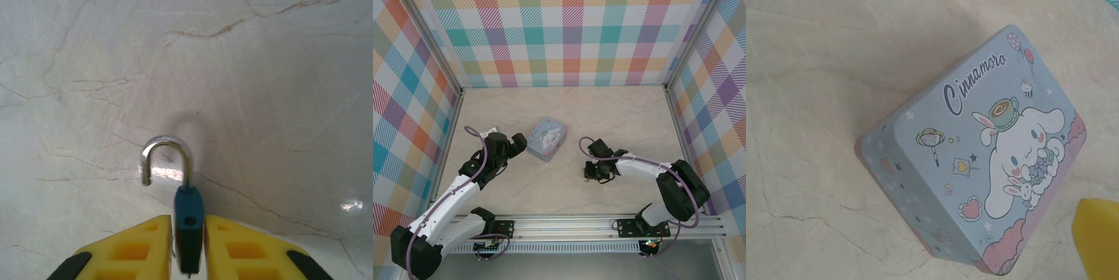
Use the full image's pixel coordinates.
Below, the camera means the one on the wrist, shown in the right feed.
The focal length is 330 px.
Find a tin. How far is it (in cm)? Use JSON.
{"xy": [986, 151], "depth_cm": 23.8}
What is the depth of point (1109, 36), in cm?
53.9
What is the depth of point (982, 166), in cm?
23.3
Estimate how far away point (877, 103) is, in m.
0.294
